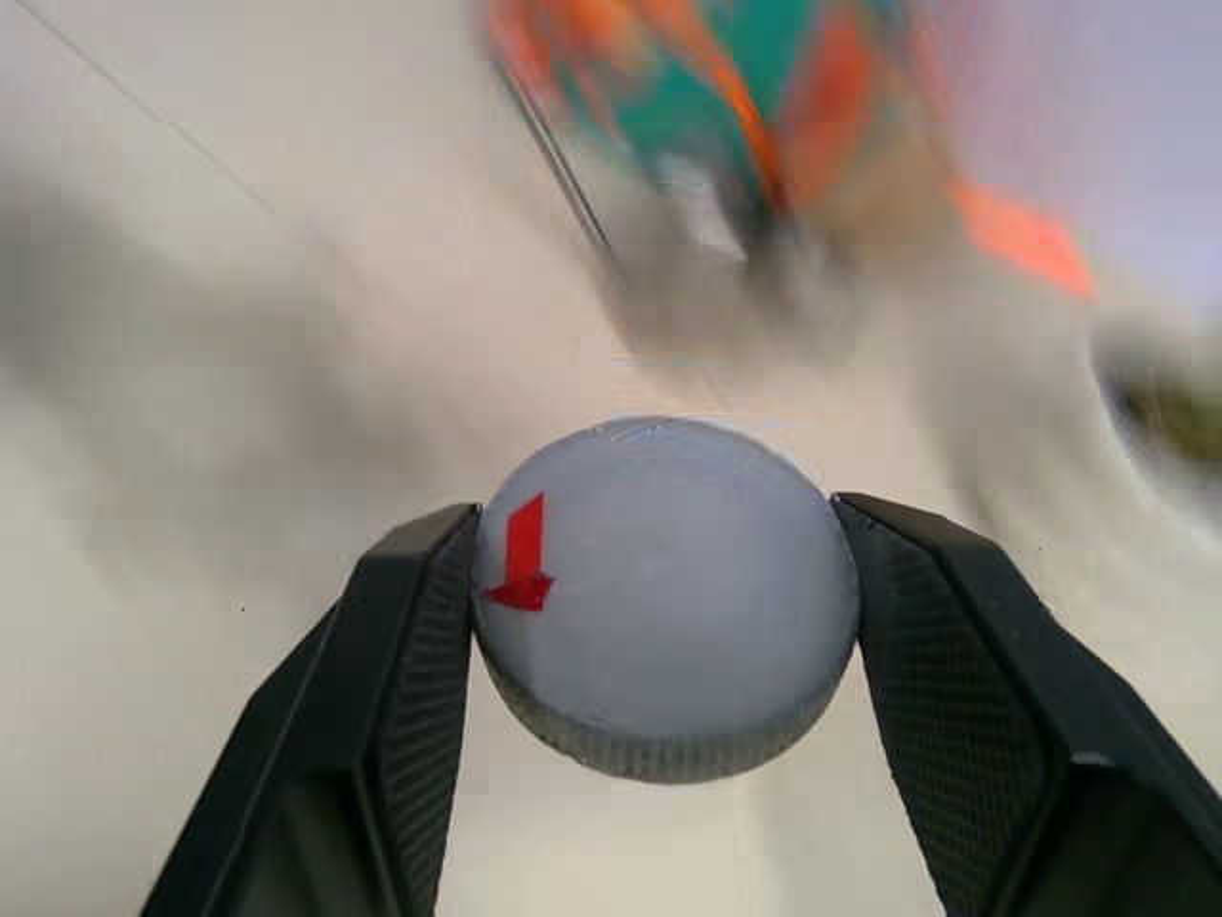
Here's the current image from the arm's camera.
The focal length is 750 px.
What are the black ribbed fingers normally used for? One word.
Gripping
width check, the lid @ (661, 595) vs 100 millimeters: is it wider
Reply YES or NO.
NO
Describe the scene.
Two dark, ribbed gripper fingers hold a round grey object with a red mark on it above a pale surface. The background is blurred, with orange and teal shapes near the top and a lavender area in the upper right corner.
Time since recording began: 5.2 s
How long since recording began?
5.2 seconds
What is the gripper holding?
It is holding a round, grey, lid-like object with a ridged edge.
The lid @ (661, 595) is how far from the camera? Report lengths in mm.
Approximately 84 millimeters
